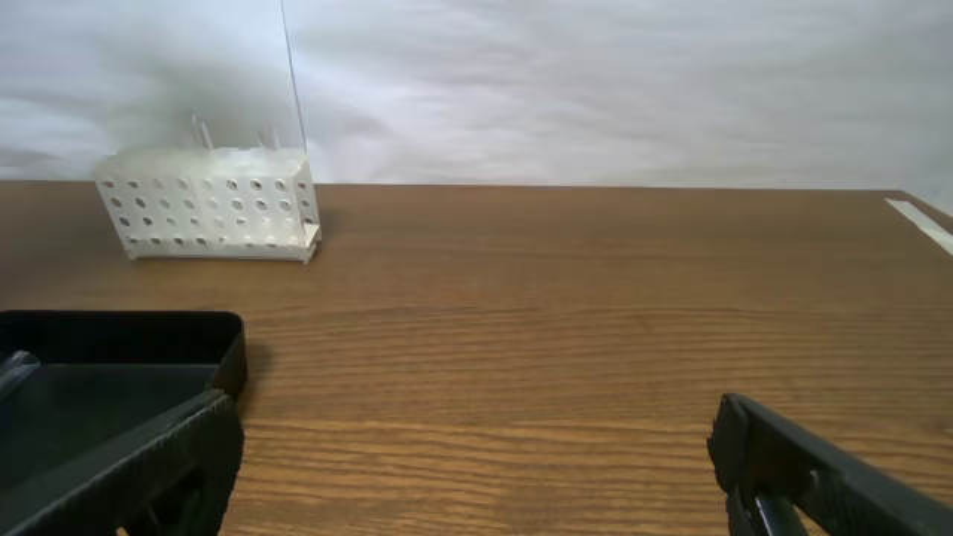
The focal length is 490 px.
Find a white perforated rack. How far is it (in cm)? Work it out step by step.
Location: (200, 201)
Endpoints: (104, 201), (314, 205)
Size in pixels = √((314 − 104)² + (205 − 201)²) = 210 px
Real size ≈ 18.6 cm
Depth = focal length × real size / size in pixels = 490 × 18.6 / 210 = 43.4 cm
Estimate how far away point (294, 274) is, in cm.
45.0
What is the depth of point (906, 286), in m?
0.45
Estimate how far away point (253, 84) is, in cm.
55.9
